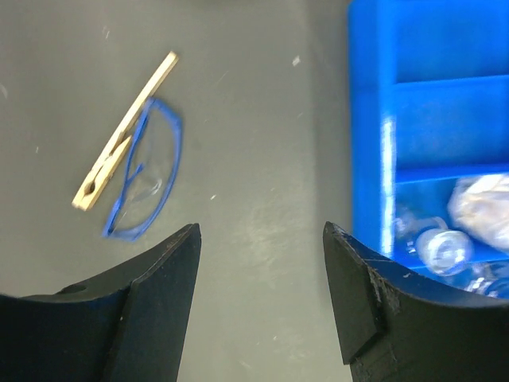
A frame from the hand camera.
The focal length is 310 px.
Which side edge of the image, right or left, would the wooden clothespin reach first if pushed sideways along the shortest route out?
left
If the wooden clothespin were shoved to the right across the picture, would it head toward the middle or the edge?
the middle
